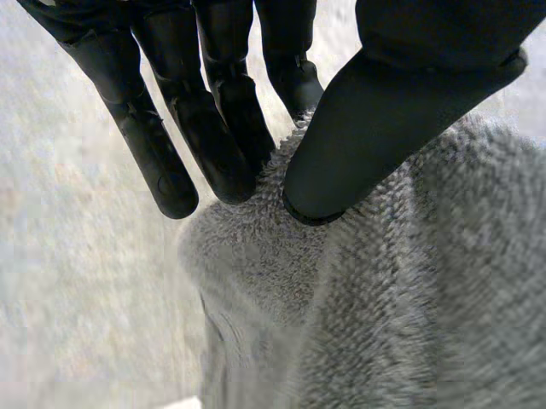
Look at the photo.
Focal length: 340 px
- how far away is the point at (65,381) from the camera in this shot
A rough figure will do. Tell me briefly.
- Approximately 0.55 meters.
- how far away is the point at (95,222) from the camera in this shot
A rough figure will do. Tell me briefly.
- Approximately 0.59 meters.
- how far away is the point at (159,261) from the camera in this shot
A rough figure will do. Tell me briefly.
- Approximately 0.63 meters.
- how far away is the point at (258,45) from the camera in this shot
A rough figure will do. Tell me briefly.
- Approximately 0.75 meters.
- how far away is the point at (137,252) from the camera in this shot
A rough figure will do. Tell me briefly.
- Approximately 0.61 meters.
